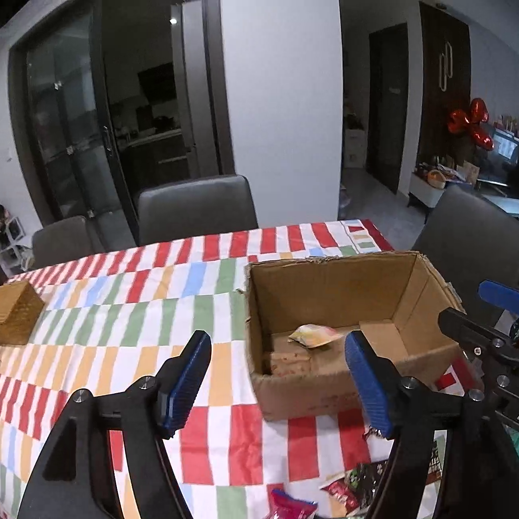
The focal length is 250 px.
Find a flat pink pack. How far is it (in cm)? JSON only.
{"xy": [291, 361], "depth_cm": 33.0}
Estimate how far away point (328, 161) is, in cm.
126.9
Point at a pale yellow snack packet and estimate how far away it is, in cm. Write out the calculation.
Pixel: (315, 335)
Edge pixels: (291, 333), (335, 340)
Size in the image = sqrt((335 - 291)^2 + (340 - 333)^2) = 45 px
Real size: about 6.6 cm
Depth = focal length * real size / size in the image = 250 * 6.6 / 45 = 36.7 cm
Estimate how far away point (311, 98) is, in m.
1.019
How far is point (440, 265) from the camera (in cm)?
68.6
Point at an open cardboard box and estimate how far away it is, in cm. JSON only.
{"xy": [413, 288], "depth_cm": 31.3}
